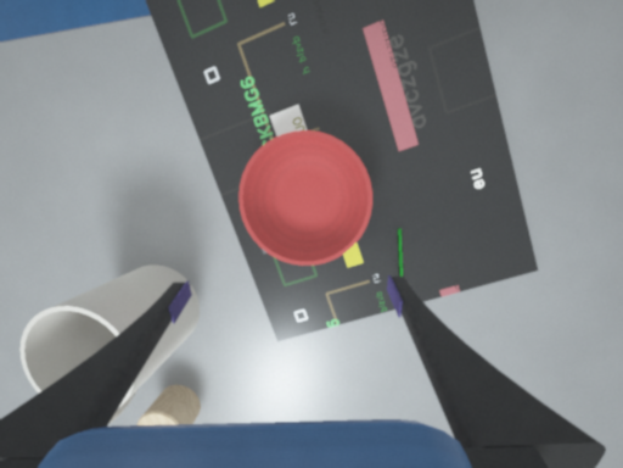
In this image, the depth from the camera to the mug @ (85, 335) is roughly 24.0 cm.
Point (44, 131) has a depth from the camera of 25.8 cm.
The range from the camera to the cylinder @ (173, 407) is 26.5 cm.
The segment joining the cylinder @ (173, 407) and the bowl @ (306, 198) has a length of 21.7 cm.
